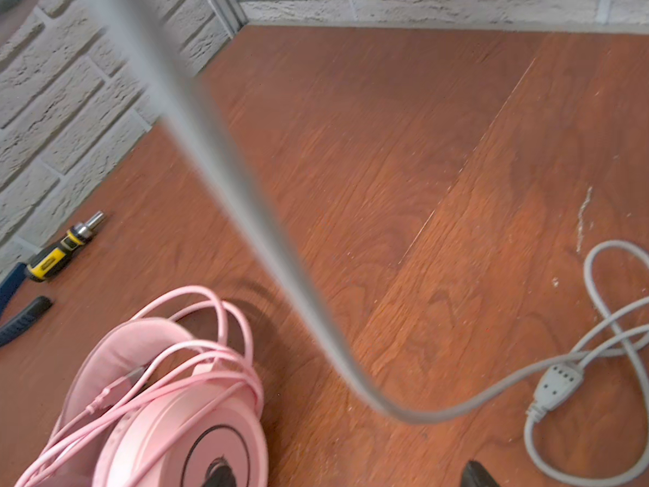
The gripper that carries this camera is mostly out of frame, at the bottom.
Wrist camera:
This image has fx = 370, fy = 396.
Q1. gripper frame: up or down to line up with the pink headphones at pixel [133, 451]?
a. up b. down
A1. b

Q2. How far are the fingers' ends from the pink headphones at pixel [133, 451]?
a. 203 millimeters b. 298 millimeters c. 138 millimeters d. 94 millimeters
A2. c

